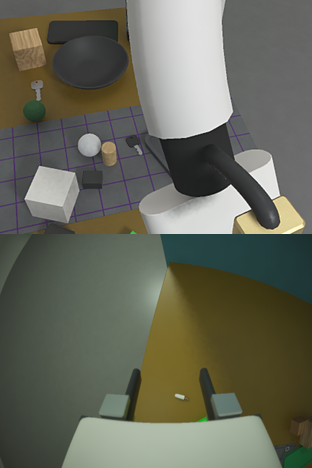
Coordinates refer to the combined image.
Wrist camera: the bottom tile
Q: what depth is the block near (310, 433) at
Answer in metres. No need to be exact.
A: 0.19
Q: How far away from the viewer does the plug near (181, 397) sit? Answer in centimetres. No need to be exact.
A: 32
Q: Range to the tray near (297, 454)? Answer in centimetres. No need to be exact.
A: 22
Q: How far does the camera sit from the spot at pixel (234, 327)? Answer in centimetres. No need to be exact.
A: 32
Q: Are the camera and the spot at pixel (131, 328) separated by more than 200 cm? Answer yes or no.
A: no
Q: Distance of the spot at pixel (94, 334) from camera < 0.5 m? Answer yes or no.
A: no
